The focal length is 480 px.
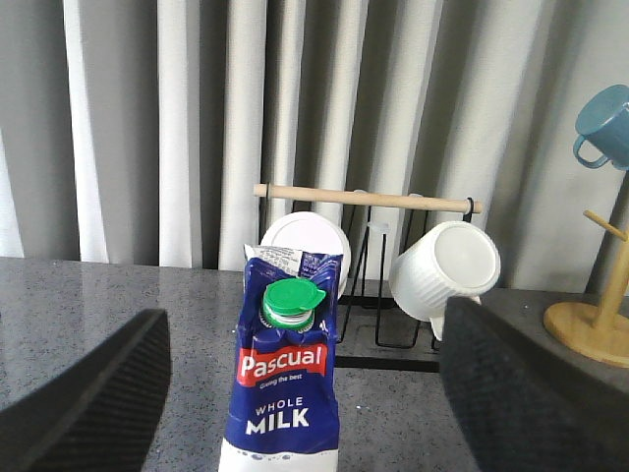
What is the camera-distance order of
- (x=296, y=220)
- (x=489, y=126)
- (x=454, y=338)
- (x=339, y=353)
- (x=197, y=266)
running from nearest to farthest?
(x=454, y=338) < (x=296, y=220) < (x=339, y=353) < (x=489, y=126) < (x=197, y=266)

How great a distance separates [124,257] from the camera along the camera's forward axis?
2.241ft

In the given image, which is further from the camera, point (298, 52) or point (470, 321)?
point (298, 52)

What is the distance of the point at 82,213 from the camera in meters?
0.65

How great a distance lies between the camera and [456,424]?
1.502 ft

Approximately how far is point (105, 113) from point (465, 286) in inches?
18.49

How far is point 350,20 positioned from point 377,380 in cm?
40.9

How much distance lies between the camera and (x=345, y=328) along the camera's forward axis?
57.8 cm

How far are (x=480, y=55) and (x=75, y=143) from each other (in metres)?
0.52

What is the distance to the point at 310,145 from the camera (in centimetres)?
66.1

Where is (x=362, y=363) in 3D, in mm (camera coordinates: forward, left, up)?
(516, -50, -159)

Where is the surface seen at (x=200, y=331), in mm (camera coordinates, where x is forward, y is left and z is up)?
(551, 131, -134)

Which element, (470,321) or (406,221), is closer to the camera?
(470,321)

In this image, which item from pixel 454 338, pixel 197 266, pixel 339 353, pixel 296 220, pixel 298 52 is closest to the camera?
pixel 454 338

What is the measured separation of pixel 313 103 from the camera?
0.64m

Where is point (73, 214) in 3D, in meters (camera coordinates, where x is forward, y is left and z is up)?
(0.693, 0.345, -0.001)

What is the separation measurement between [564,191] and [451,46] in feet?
0.85

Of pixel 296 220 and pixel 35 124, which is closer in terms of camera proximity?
pixel 296 220

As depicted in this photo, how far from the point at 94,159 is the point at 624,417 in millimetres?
639

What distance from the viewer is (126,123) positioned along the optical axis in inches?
24.58

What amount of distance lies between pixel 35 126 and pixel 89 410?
2.139ft

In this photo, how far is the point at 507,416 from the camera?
8.3cm

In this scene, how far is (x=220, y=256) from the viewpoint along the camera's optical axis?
0.69 m
